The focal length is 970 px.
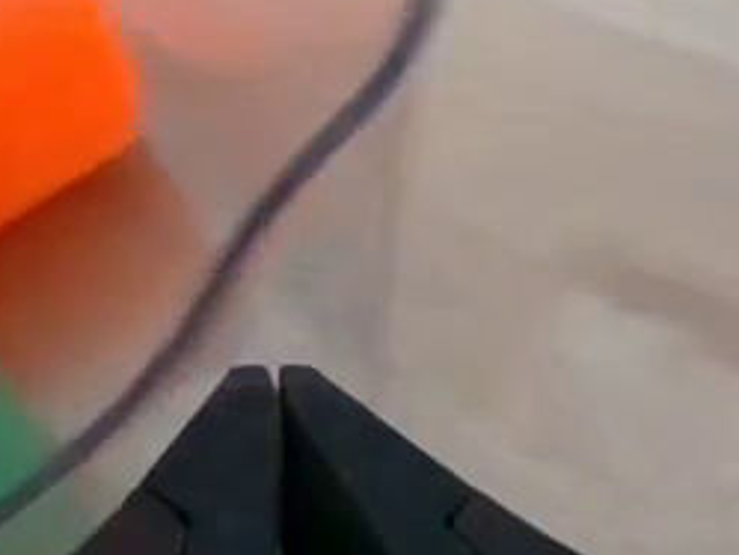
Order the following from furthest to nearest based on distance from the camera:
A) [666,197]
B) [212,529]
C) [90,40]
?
[666,197] > [90,40] > [212,529]

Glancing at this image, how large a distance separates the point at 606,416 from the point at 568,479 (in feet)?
0.05

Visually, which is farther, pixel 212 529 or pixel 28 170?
pixel 28 170

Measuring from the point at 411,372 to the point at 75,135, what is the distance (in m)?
0.08

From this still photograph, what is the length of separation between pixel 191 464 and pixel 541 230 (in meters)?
0.14

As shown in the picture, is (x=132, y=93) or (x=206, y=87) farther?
(x=206, y=87)

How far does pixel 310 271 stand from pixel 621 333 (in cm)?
6.1

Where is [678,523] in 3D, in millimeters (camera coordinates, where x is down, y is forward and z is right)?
(41, 174, 50)

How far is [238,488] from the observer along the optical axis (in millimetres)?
73

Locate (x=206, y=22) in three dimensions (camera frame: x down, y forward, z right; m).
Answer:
(-0.065, 0.238, -0.042)

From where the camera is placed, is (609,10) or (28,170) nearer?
(28,170)

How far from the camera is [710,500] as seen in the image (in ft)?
0.58

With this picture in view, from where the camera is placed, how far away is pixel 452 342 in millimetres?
193

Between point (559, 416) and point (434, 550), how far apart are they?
12.2cm

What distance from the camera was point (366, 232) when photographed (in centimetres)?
20.6

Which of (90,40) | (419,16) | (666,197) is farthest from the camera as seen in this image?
(419,16)

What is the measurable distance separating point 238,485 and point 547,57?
17.1 cm

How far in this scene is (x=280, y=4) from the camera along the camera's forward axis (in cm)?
23.9

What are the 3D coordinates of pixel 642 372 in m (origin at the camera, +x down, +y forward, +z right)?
(0.017, 0.188, 0.048)

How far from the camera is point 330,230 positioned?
20.7 cm

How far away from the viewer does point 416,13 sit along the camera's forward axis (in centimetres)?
23.4

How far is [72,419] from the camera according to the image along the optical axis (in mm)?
189

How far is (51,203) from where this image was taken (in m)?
0.21
